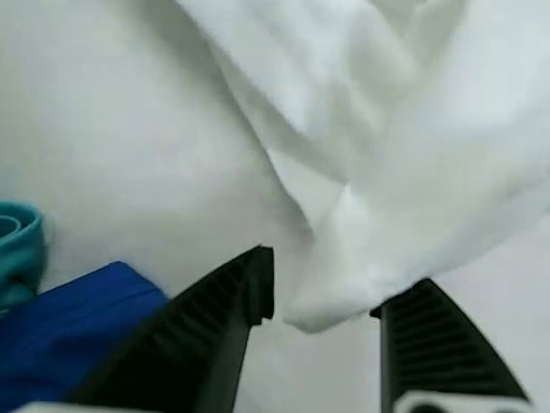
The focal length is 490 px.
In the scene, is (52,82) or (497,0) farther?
(52,82)

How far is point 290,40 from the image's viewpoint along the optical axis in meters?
0.12

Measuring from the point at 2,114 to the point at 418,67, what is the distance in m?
0.12

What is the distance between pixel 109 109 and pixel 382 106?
3.14 inches

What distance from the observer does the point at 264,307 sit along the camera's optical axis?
0.12 m

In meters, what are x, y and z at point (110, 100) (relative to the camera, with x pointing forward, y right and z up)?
(0.146, -0.048, 0.031)

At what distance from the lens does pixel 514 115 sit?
115mm

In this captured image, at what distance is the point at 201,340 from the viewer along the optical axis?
0.10 meters

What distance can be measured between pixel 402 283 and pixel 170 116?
0.08 metres

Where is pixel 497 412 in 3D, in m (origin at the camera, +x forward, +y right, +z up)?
(0.075, 0.034, -0.032)

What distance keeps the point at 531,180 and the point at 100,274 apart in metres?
0.13

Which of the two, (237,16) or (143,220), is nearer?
(237,16)

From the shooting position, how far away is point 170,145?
0.15 metres

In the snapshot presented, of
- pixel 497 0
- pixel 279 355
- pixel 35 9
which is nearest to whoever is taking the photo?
pixel 497 0

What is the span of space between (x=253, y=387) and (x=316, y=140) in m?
0.10

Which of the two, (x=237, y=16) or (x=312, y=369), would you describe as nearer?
(x=237, y=16)

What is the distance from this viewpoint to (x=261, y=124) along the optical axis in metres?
0.14

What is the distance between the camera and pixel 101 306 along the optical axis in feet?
0.49

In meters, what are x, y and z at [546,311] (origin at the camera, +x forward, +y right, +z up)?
(0.150, 0.085, -0.033)

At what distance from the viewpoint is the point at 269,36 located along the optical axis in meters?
0.13

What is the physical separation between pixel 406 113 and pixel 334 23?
0.097 feet

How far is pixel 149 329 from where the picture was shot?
3.95 inches

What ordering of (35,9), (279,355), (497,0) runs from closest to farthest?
(497,0)
(35,9)
(279,355)
